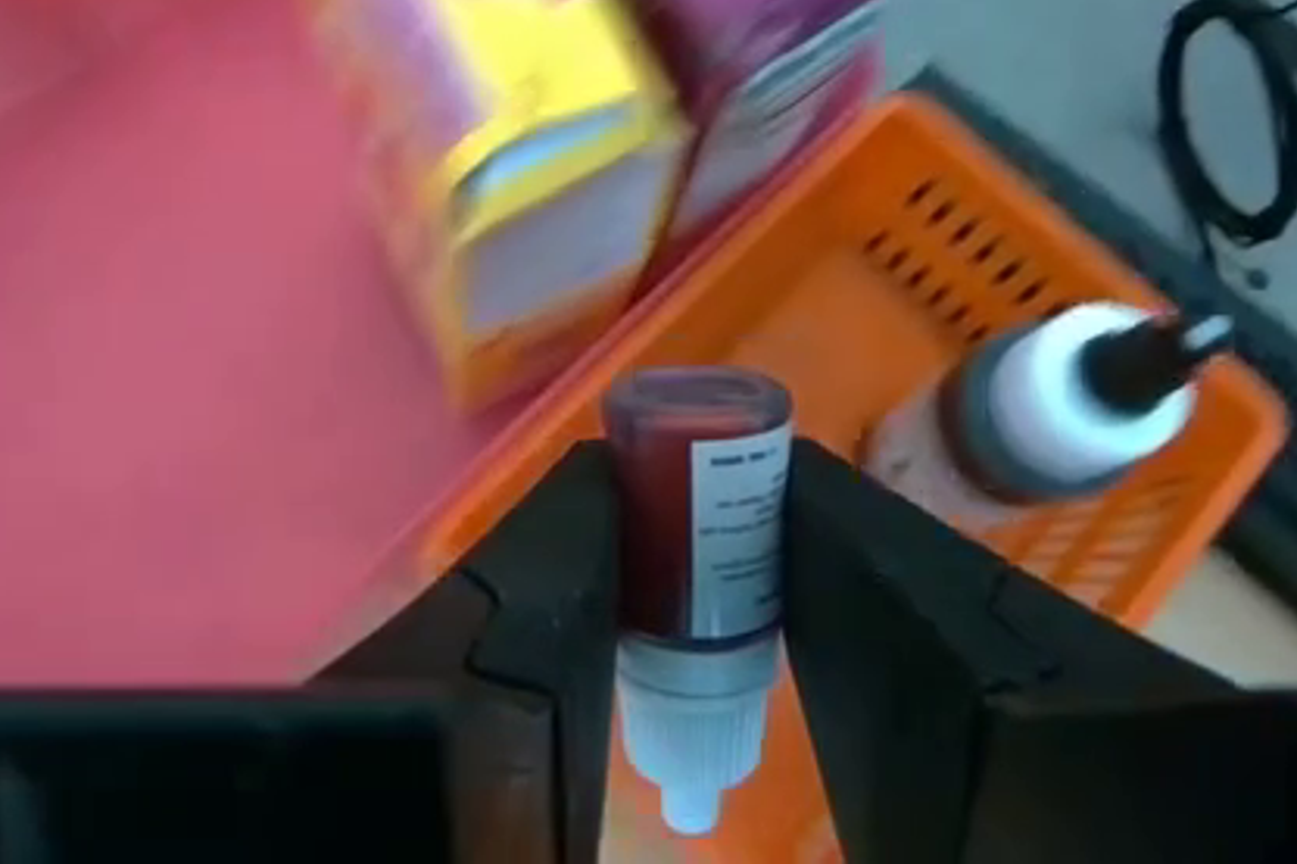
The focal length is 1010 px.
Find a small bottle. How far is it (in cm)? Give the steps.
Position in the image: (1067, 400)
Edges: (1023, 331), (1087, 493)
Apparent size = sqrt((1087 - 1023)**2 + (493 - 331)**2) = 174 px
Actual size ~ 3.0 cm
Distance from the camera = focal length * actual size / apparent size = 1010 * 3.0 / 174 = 17.4 cm
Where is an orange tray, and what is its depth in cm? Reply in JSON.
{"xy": [902, 254], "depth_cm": 26.6}
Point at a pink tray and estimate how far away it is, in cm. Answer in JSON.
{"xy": [29, 432], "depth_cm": 25.2}
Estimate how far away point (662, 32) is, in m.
0.170
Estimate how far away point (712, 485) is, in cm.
9.1
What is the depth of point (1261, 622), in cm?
25.7
